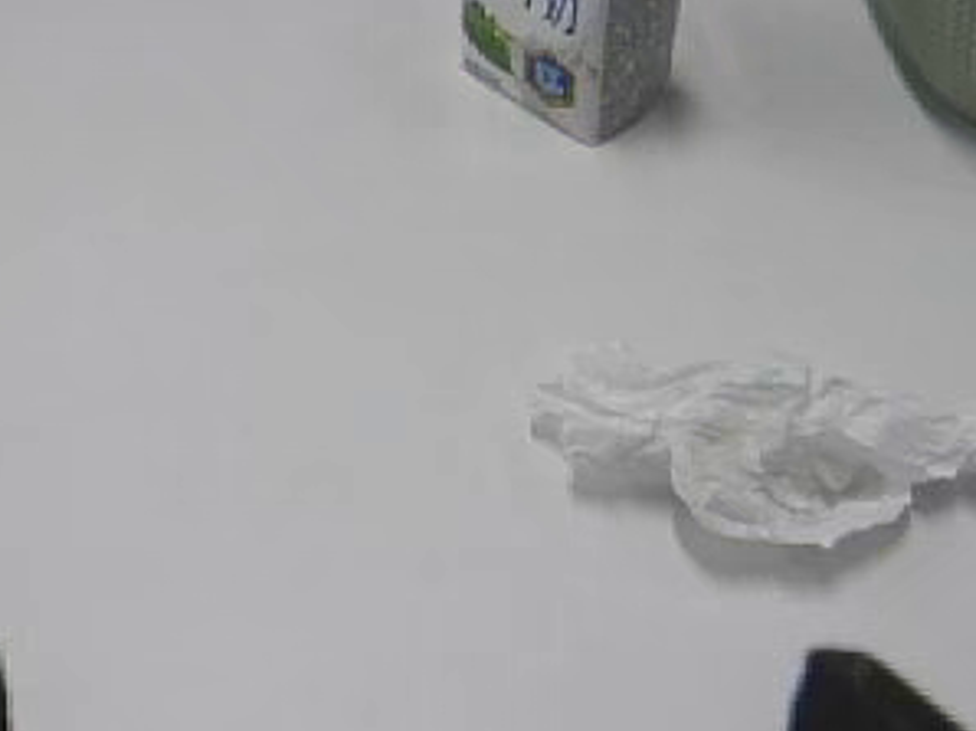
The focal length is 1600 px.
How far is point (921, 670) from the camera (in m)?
0.394
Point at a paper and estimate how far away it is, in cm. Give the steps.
Pixel: (781, 454)
Edge pixels: (532, 428), (966, 472)
Size in the image = √((966 - 532)² + (472 - 428)²) = 436 px
True size ≈ 11.3 cm
Depth = focal length · true size / size in the image = 1600 · 11.3 / 436 = 41.5 cm
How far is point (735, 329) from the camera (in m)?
0.474
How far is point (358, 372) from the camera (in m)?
0.470
